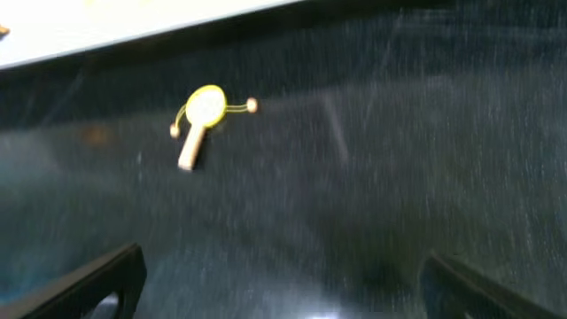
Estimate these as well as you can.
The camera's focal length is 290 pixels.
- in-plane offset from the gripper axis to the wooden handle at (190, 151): 10.5 centimeters left; 6.6 centimeters down
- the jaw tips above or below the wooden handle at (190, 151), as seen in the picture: below
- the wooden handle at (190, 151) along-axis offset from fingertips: 21.0 centimeters
